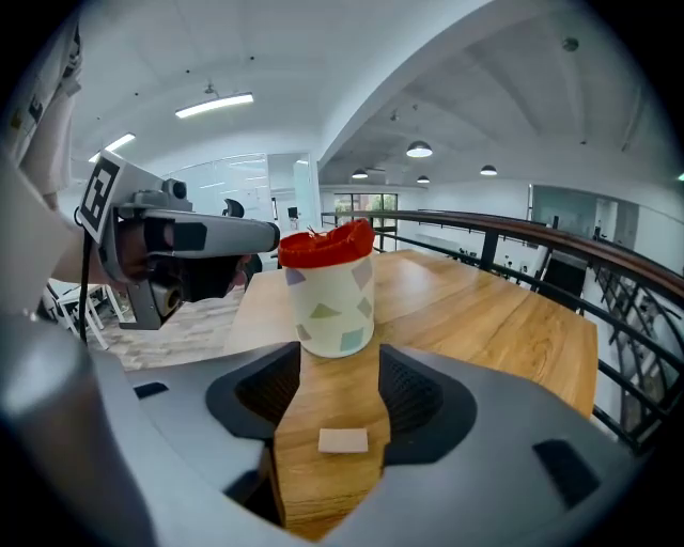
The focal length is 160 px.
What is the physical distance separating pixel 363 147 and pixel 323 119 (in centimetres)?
305.6

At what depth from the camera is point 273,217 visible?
3178mm

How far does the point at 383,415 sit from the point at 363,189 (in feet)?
23.533

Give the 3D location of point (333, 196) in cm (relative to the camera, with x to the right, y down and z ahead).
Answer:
(-20.0, -291.4, 622.9)

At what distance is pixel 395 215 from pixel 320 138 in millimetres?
2809

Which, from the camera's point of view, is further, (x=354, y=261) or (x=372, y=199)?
(x=372, y=199)

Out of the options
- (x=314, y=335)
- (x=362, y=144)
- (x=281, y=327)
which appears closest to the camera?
(x=314, y=335)

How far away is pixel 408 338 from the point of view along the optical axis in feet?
1.055

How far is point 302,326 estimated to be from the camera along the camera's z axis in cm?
28.4

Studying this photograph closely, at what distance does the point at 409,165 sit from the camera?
227.64 inches

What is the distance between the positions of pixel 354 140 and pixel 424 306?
564.8 cm

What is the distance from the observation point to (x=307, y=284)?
0.239 metres

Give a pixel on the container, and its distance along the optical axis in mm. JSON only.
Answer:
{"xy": [326, 287], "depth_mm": 237}

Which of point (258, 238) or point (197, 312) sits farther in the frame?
point (197, 312)

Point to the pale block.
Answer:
[344,440]

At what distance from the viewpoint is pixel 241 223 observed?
0.107 m

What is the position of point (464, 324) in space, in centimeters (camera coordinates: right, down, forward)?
(31.4, 14.2, 33.0)

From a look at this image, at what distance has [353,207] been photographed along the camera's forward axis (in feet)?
21.951

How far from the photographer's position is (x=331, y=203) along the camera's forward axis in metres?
6.296
